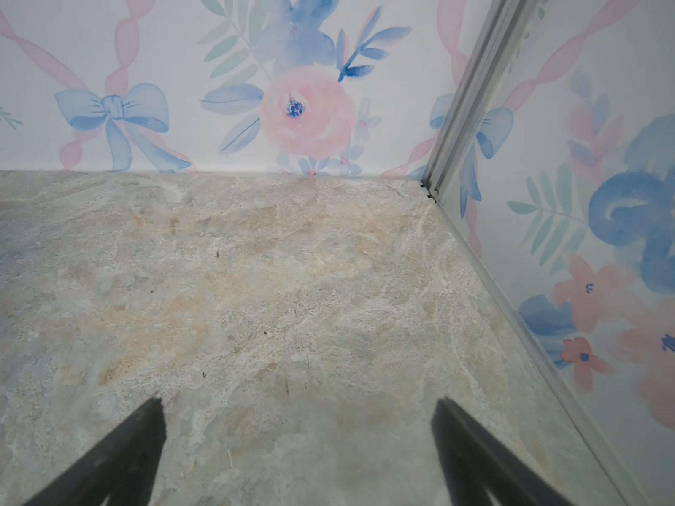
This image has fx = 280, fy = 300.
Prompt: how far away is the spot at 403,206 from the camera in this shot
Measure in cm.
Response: 43.5 centimeters

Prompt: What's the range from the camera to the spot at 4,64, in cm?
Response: 29.9 centimeters

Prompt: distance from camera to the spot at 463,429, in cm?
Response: 7.4 centimeters

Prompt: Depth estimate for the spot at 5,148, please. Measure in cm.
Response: 35.2 centimeters

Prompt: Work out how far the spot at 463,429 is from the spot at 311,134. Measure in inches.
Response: 17.2 inches

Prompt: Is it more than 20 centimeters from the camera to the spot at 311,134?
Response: Yes

